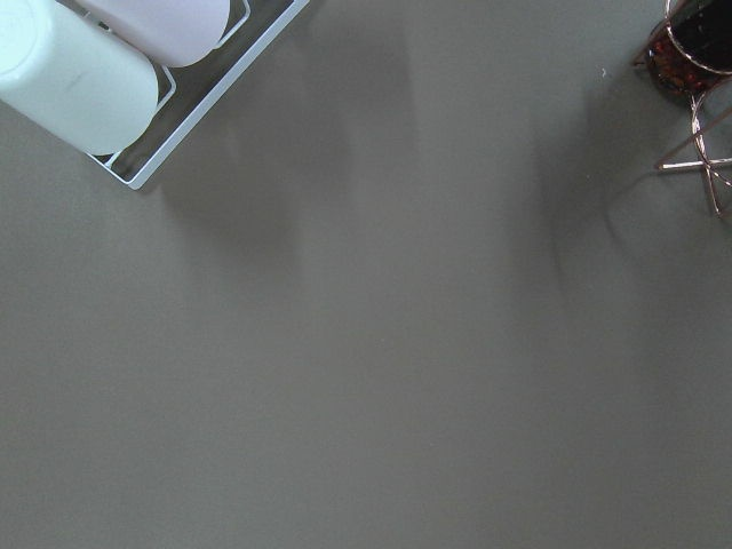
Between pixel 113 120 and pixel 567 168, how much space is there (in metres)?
0.323

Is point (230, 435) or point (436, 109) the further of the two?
point (436, 109)

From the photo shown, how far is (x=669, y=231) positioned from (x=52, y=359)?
1.559 feet

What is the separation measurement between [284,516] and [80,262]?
0.245 m

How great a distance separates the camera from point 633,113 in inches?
16.52

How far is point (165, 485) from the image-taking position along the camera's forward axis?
1.245 ft

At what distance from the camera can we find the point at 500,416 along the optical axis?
1.254ft

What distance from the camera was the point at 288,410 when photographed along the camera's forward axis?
0.387 m

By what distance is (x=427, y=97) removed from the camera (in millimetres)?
427

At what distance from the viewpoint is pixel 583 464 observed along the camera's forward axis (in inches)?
14.77

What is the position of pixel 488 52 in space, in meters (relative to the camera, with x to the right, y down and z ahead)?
(0.100, -0.184, 0.433)

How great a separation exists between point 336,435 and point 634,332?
0.230 meters

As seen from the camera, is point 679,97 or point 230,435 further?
point 679,97

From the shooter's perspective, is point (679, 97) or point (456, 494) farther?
point (679, 97)

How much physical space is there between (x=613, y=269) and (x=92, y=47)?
14.68 inches

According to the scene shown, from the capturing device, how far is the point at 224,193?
41.7 centimetres

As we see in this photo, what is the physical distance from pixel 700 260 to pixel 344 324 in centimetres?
27.1

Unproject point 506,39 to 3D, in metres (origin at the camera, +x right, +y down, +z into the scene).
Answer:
(0.114, -0.194, 0.434)

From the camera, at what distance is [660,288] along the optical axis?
1.297 ft

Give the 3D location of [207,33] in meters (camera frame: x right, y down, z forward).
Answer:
(-0.101, -0.156, 0.339)

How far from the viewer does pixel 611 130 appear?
0.418 meters
